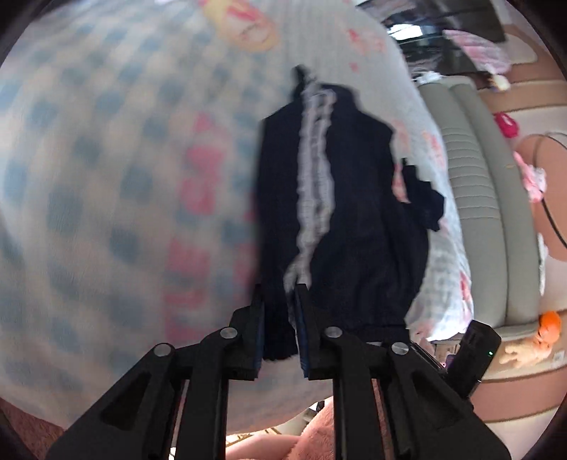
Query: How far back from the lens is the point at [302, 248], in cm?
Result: 13.8 centimeters.
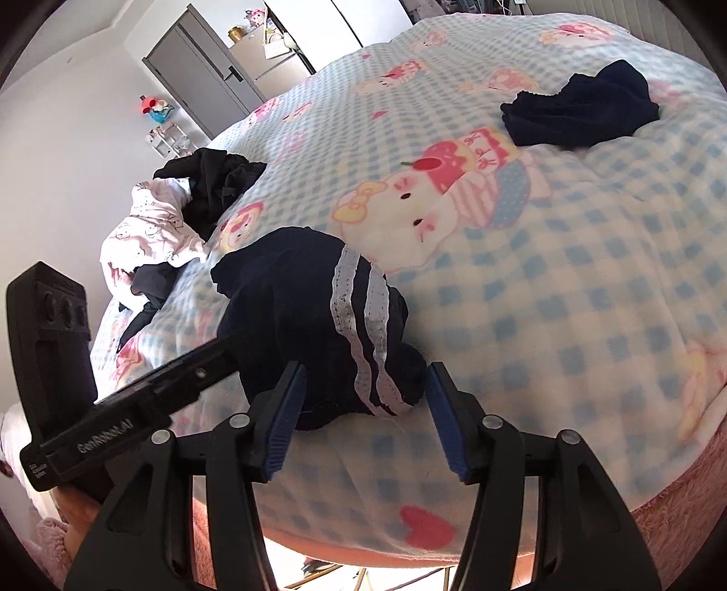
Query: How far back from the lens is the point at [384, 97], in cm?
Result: 49.6 centimeters.
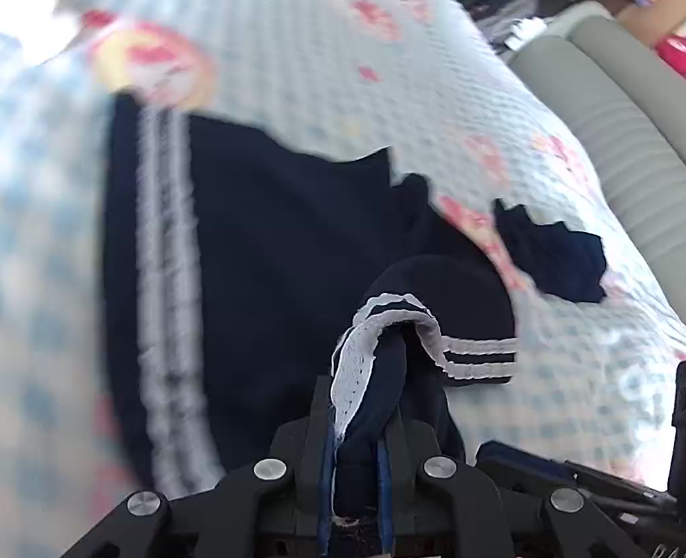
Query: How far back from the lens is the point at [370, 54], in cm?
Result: 56.0 centimeters.
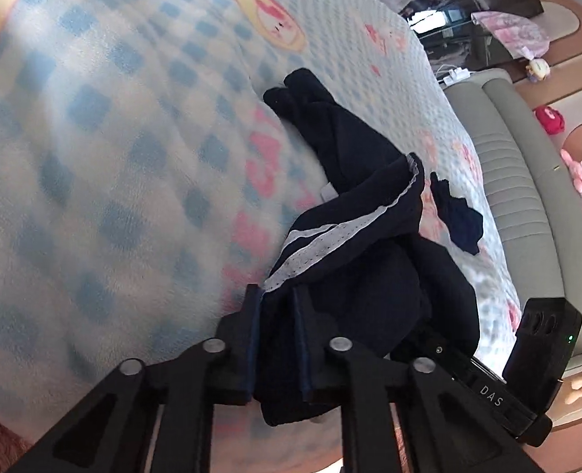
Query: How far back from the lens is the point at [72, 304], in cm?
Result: 6.4 centimeters.
